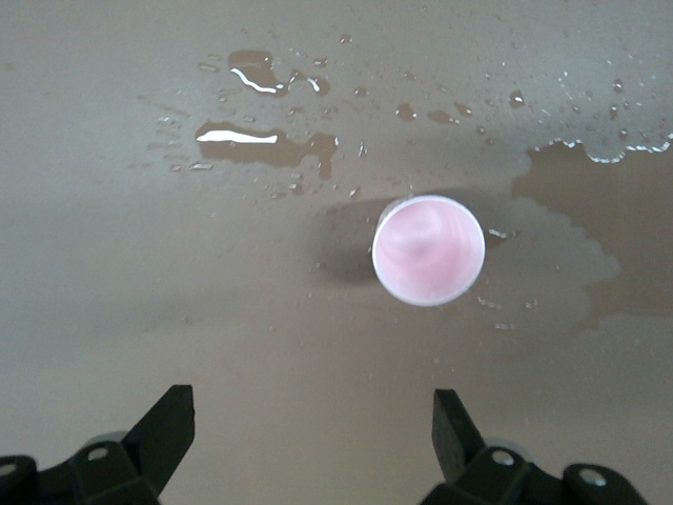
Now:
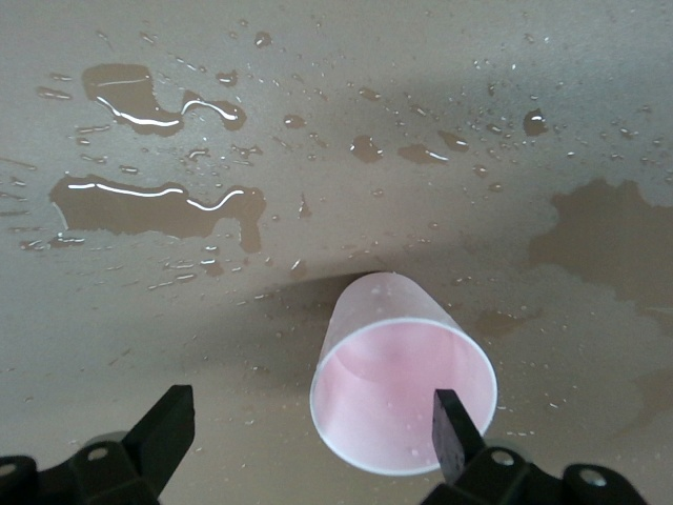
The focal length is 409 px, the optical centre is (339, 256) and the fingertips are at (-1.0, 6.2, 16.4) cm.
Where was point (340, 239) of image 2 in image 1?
[385, 173]
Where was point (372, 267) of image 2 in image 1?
[405, 194]
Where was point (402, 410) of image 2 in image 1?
[424, 279]
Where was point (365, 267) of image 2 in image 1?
[400, 193]
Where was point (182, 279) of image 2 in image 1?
[275, 197]
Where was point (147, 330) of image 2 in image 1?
[247, 234]
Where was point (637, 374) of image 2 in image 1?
[587, 282]
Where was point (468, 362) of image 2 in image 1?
[467, 240]
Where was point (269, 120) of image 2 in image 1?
[345, 90]
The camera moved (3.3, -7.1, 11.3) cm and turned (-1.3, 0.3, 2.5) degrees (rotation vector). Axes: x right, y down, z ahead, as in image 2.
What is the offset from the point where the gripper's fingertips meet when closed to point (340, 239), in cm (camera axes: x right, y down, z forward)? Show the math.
Match in image 1: (385, 173)
Lens distortion: small
Without the rotation = (385, 173) rotated by (1.3, -0.3, -2.5) degrees = (379, 161)
Shift in y = 161 - 239 = -78 px
Pixels from centre = 161 - 256 = -95 px
Depth = (focal length · move down - pixels from centre · move ahead) / shift = (409 · (-7.1) - (-95) · 11.3) / (-78) = (-2903.9 - (-1073.5)) / (-78) = -1830.4 / (-78) = 23.5 cm
Right of the camera = (x - centre x) · depth / focal length = (340 - 339) · 23.5 / 409 = 0.1 cm
Down from the camera = (y - centre y) · depth / focal length = (239 - 256) · 23.5 / 409 = -1.0 cm
From the fingertips = (right, down, depth) - fingertips = (0.1, -1.0, 23.5) - (-1.0, 6.2, 16.4) = (1.1, -7.2, 7.1) cm
Between the fingers? no
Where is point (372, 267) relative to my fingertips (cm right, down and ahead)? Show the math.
Match in image 1: (405, 194)
Lens distortion: small
Without the rotation = (405, 194) rotated by (1.3, -0.3, -2.5) degrees = (400, 182)
Shift in y = 182 - 267 = -85 px
Pixels from centre = 182 - 256 = -74 px
Depth = (focal length · move down - pixels from centre · move ahead) / shift = (409 · (-7.1) - (-74) · 11.3) / (-85) = (-2903.9 - (-836.2)) / (-85) = -2067.7 / (-85) = 24.3 cm
Right of the camera = (x - centre x) · depth / focal length = (372 - 339) · 24.3 / 409 = 2.0 cm
Down from the camera = (y - centre y) · depth / focal length = (267 - 256) · 24.3 / 409 = 0.7 cm
From the fingertips = (right, down, depth) - fingertips = (2.0, 0.7, 24.3) - (-1.0, 6.2, 16.4) = (3.0, -5.5, 7.9) cm
Between the fingers? no
